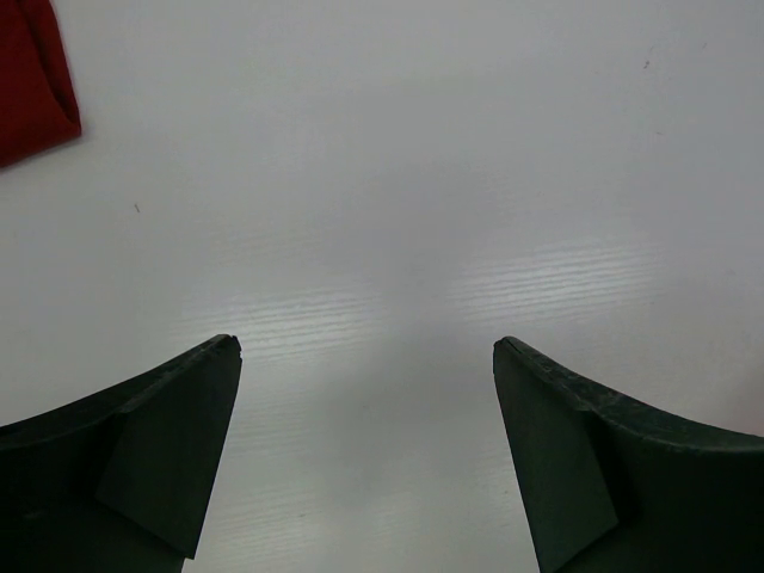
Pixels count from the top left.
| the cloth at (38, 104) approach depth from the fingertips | 19.8 cm. |
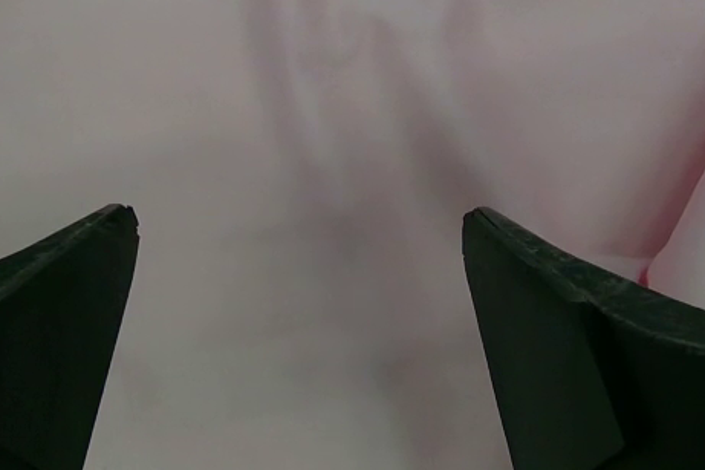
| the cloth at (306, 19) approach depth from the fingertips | 10.7 cm. |
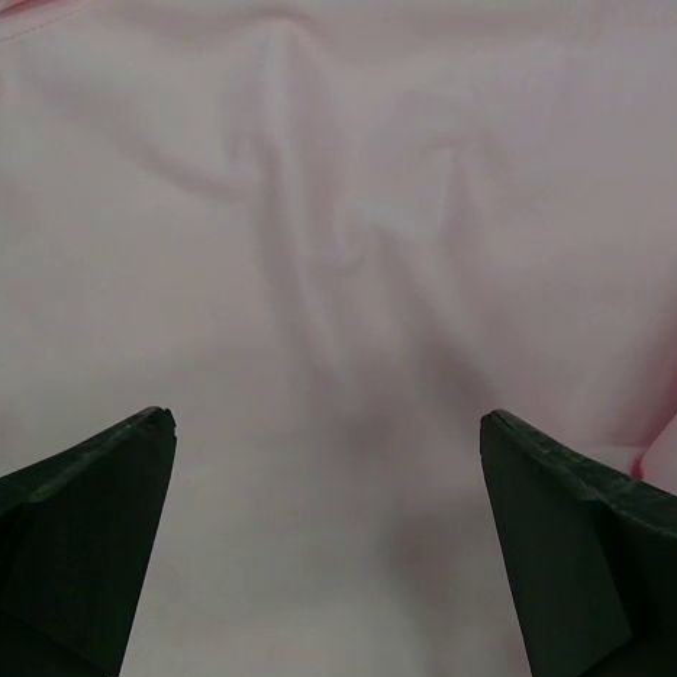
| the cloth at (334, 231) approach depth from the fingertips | 10.7 cm. |
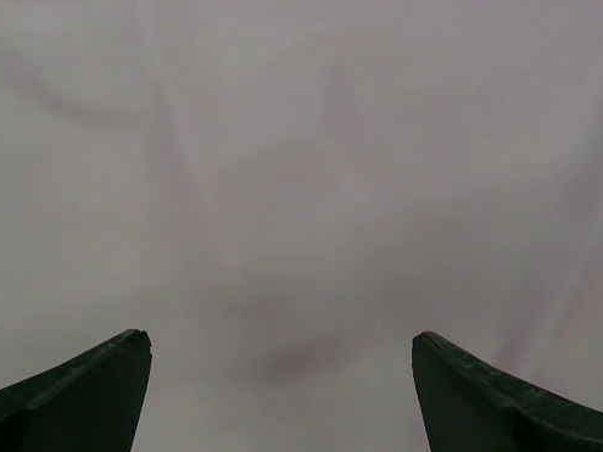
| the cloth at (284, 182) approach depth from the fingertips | 9.6 cm. |
